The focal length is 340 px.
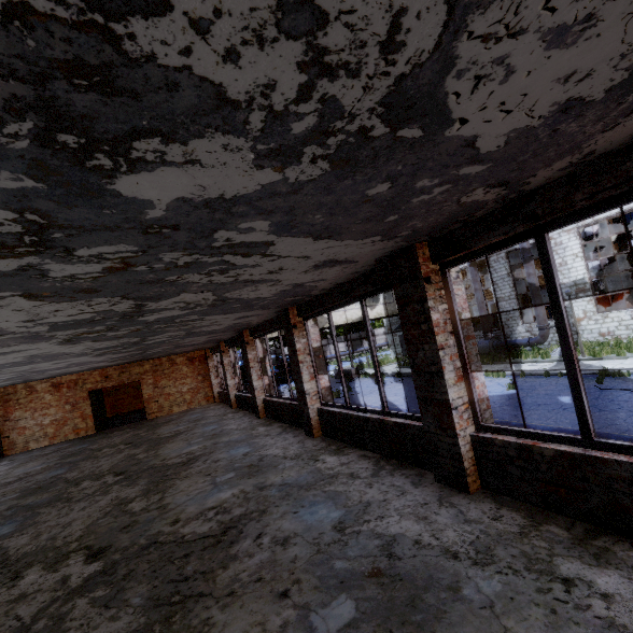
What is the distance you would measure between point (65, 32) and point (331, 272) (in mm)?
4288

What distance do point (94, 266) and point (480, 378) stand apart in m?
4.50

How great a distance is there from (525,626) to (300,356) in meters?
6.40

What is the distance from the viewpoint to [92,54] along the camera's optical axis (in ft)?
3.56

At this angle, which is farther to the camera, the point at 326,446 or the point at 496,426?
the point at 326,446

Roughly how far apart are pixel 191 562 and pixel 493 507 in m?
3.55

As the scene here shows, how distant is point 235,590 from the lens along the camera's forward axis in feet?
10.9

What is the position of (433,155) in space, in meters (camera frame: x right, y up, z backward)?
(0.73, 0.99, -2.14)

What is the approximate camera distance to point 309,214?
271 centimetres

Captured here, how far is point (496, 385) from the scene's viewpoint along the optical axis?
1469 cm

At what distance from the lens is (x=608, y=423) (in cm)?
824

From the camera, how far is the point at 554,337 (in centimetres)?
2151

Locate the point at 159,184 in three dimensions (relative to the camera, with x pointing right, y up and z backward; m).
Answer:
(-0.82, 0.69, -1.87)

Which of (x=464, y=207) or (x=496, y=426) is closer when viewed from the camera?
(x=464, y=207)

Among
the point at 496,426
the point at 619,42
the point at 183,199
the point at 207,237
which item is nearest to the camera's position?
the point at 619,42

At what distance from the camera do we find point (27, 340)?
5.70 metres

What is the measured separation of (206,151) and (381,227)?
212cm

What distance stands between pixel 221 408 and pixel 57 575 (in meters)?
12.9

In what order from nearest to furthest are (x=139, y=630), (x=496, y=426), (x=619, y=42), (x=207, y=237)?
(x=619, y=42) < (x=207, y=237) < (x=139, y=630) < (x=496, y=426)

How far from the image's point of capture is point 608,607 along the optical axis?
2276 millimetres

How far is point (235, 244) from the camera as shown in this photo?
307cm

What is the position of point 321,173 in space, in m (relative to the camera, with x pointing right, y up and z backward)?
(0.03, 0.85, -2.10)
